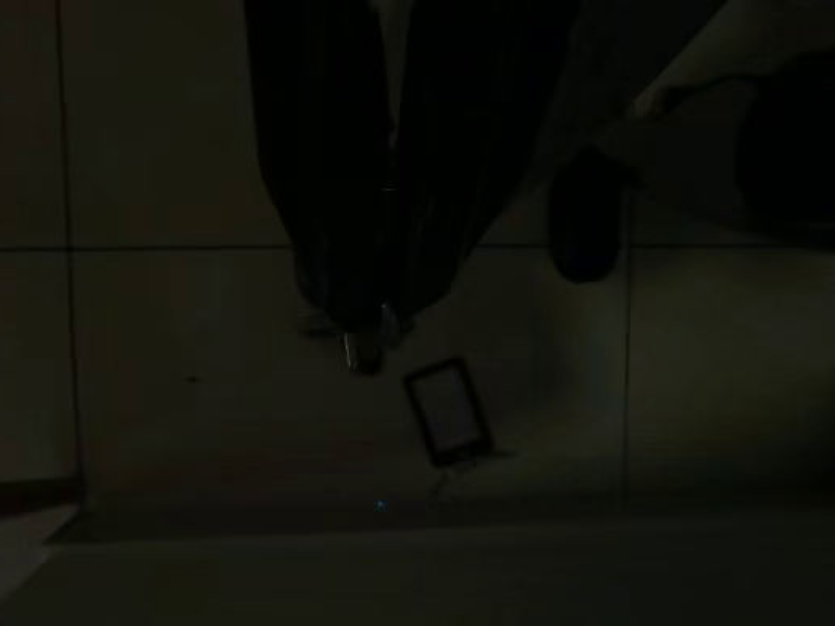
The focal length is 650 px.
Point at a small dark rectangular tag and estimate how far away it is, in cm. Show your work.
Pixel: (447, 413)
Edge pixels: (431, 366), (466, 461)
Size in the image = sqrt((466 - 431)^2 + (461 - 366)^2) = 101 px
Actual size ≈ 10.3 cm
Depth = focal length * actual size / size in the image = 650 * 10.3 / 101 = 66.3 cm
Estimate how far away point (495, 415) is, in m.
0.66
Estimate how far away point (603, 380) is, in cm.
65.8
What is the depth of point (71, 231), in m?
0.66
